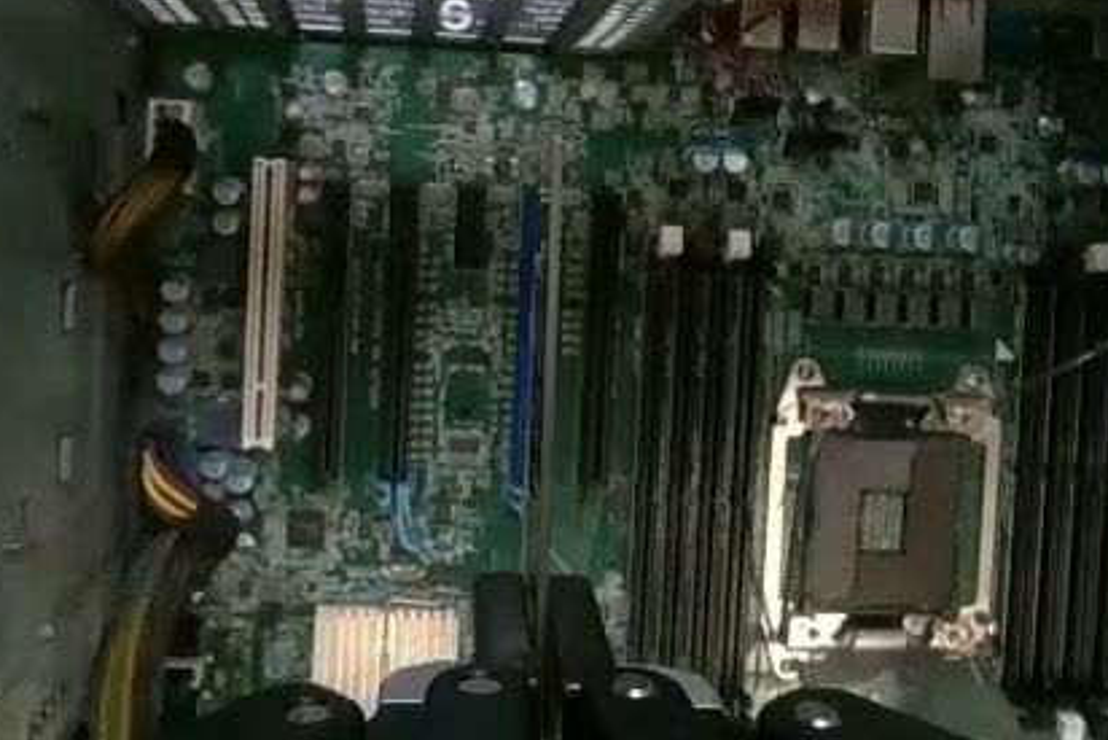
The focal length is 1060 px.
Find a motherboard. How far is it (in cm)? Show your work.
Location: (654, 324)
Opposite edges: (157, 333), (1052, 369)
Size in the image = √((1052 - 157)² + (369 - 333)²) = 896 px
Actual size ≈ 28.1 cm
Depth = focal length · actual size / size in the image = 1060 · 28.1 / 896 = 33.2 cm
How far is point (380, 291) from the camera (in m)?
0.324
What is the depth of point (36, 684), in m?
0.252
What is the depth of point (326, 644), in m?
0.322
